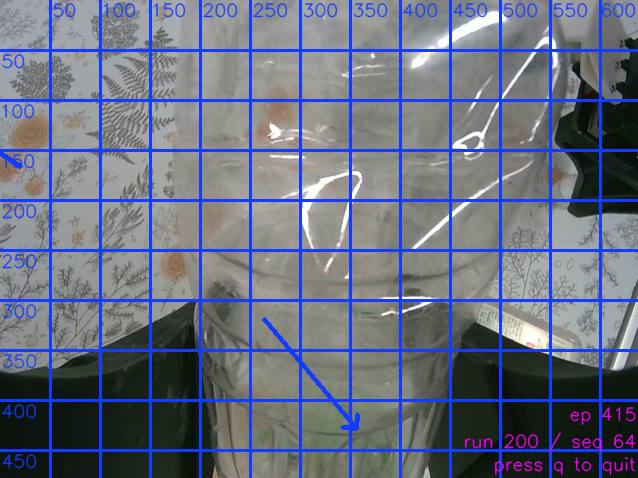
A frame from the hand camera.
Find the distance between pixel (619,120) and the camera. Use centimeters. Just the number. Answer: 23.5
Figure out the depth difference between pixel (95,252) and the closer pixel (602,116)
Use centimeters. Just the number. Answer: 11.8
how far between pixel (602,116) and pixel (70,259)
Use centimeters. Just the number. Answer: 42.8
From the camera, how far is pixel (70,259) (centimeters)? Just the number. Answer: 35.4
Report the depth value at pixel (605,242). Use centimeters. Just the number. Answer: 35.9
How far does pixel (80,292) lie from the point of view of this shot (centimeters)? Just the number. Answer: 34.7
